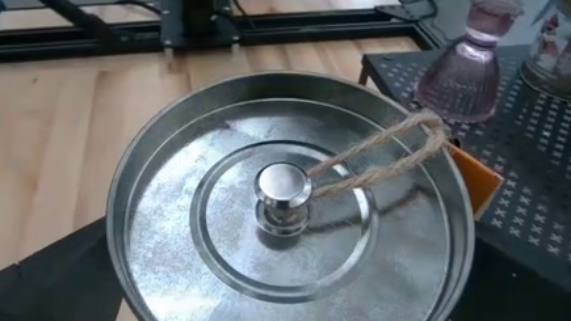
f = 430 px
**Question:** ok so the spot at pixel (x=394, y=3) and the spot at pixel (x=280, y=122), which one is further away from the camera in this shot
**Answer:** The spot at pixel (x=394, y=3).

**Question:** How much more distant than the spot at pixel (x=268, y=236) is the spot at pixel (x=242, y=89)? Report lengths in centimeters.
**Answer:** 2.1 cm.

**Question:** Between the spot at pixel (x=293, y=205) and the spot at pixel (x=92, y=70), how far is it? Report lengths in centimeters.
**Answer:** 62.5 cm.

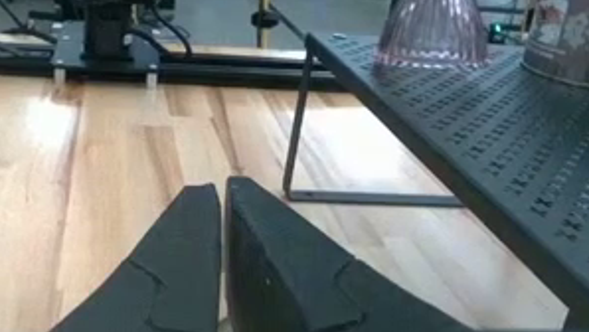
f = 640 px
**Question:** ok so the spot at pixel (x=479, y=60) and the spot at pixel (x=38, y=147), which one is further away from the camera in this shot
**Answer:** The spot at pixel (x=38, y=147).

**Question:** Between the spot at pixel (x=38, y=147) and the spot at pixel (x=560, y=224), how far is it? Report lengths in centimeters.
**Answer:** 43.2 cm.

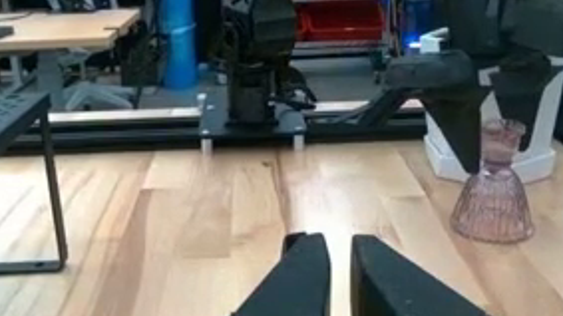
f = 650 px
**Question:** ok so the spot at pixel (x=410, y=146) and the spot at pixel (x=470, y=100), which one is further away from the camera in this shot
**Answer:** The spot at pixel (x=410, y=146).

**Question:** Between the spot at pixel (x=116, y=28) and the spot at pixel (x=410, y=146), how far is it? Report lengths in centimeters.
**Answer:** 164.1 cm.

